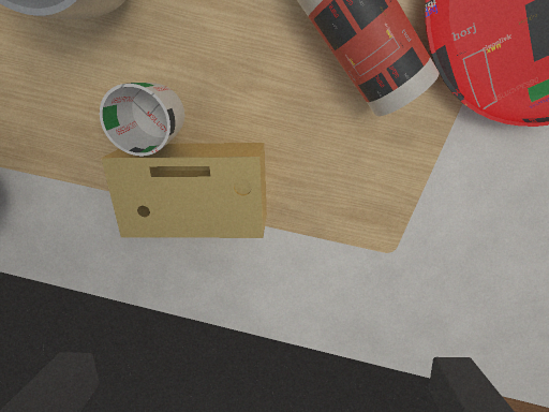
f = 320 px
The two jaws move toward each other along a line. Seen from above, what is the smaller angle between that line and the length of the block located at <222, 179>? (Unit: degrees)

1

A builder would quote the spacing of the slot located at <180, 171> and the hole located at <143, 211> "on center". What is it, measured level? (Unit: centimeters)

5.6

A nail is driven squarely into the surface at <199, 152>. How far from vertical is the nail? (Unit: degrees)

89

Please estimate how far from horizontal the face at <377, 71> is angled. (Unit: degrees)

26

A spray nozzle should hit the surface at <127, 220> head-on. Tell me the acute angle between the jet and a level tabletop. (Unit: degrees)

90

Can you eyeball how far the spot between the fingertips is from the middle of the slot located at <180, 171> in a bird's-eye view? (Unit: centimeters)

9.0

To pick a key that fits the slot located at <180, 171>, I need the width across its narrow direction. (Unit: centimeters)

1.0

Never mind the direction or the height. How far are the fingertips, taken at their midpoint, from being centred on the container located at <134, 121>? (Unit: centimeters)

12.5

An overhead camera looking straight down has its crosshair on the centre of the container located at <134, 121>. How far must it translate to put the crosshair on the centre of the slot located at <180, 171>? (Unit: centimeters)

5.5

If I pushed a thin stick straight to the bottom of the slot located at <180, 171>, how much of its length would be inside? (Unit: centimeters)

1.8

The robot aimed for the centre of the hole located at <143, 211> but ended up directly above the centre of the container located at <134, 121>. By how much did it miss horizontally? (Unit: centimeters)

8.3

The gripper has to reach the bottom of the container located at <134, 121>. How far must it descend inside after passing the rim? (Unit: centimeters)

4.9

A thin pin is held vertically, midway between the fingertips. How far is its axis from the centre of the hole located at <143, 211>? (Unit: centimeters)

13.9

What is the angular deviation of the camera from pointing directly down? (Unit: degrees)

24

